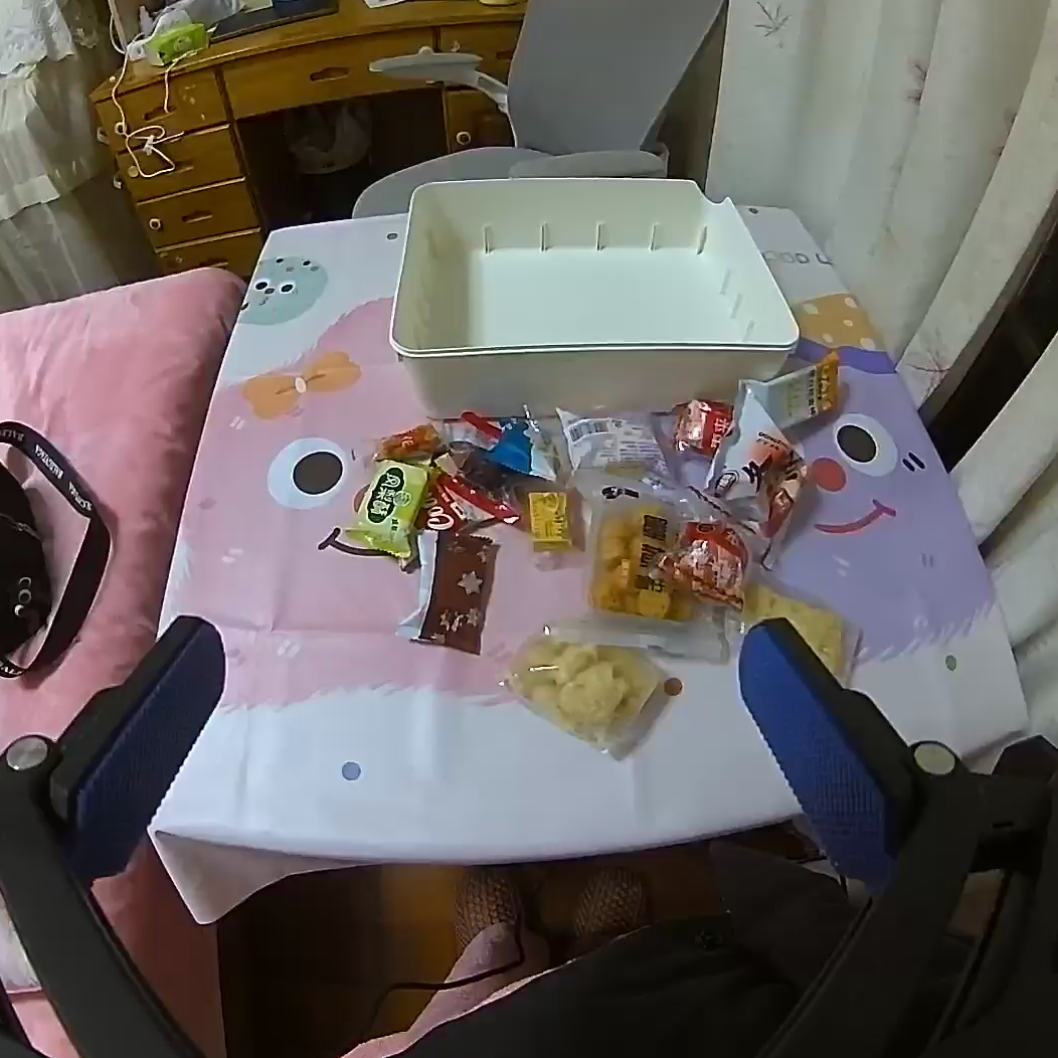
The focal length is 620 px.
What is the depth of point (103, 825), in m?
0.062
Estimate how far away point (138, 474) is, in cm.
66.1
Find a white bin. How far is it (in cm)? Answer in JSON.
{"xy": [581, 295], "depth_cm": 58.9}
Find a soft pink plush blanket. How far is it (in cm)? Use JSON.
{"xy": [113, 372], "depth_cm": 75.4}
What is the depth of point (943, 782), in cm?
5.7
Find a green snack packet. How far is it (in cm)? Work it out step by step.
Pixel: (386, 518)
Edges: (377, 549), (395, 461)
Size in the image = sqrt((395 - 377)^2 + (549 - 461)^2) = 90 px
Physical size ≈ 6.5 cm
Distance from the camera = focal length * physical size / size in the image = 620 * 6.5 / 90 = 44.8 cm
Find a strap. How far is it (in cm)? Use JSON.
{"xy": [78, 594], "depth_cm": 54.9}
